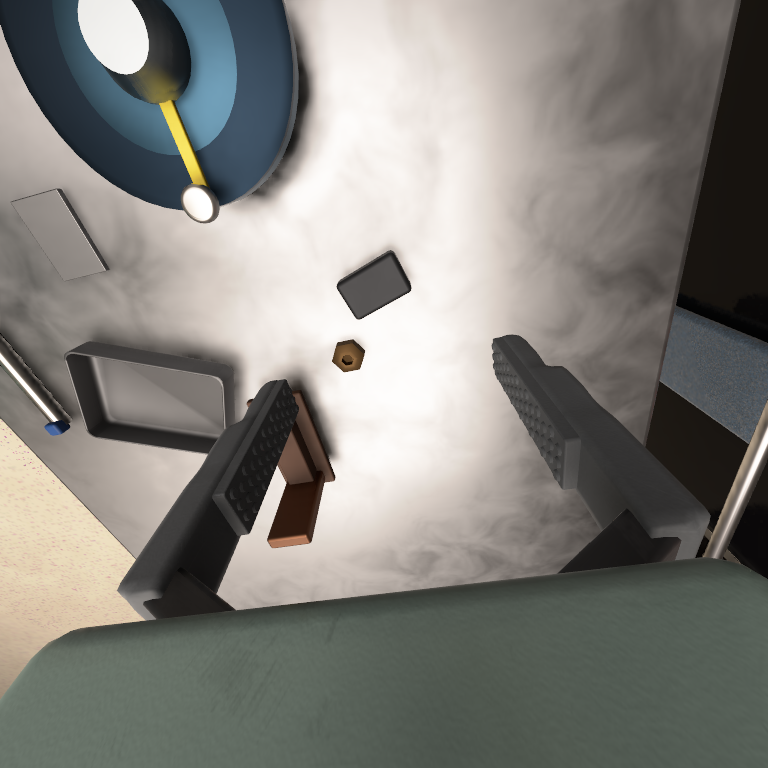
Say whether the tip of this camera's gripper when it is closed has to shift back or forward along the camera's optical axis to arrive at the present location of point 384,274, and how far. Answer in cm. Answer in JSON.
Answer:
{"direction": "forward", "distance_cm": 13.7}

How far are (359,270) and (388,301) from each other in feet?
0.112

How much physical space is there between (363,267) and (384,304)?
34 millimetres

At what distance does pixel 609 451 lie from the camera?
6.8 centimetres

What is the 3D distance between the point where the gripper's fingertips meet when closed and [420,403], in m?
0.224

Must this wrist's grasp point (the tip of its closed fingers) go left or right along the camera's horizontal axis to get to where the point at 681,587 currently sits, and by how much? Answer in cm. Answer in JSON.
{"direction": "right", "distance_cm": 2.7}

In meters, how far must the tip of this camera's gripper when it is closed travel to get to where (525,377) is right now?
0.053

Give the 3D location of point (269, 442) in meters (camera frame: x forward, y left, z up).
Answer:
(0.110, 0.037, -0.019)

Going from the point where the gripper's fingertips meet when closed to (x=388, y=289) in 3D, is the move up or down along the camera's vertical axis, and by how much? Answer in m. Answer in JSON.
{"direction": "up", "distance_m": 0.074}

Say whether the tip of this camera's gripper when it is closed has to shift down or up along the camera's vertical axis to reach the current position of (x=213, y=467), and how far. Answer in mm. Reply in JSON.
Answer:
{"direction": "down", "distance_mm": 26}

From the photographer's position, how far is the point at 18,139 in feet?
0.802

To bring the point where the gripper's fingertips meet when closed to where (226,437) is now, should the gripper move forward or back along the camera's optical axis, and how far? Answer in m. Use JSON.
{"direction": "back", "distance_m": 0.030}

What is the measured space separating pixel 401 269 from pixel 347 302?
0.052 metres

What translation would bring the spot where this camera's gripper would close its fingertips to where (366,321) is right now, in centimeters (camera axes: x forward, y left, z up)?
(17.5, 1.8, 5.4)

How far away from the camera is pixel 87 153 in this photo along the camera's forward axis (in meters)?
0.211

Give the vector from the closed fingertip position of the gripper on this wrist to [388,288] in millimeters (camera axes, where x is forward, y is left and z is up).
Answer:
(142, -1, 75)

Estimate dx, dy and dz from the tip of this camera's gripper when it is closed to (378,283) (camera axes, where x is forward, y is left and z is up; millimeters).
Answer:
(140, 7, 79)

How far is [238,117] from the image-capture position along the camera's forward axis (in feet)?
0.659

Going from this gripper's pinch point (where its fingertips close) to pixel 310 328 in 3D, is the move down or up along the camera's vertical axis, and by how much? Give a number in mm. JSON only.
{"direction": "up", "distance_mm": 48}

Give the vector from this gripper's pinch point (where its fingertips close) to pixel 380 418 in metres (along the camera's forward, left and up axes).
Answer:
(0.230, 0.006, -0.040)
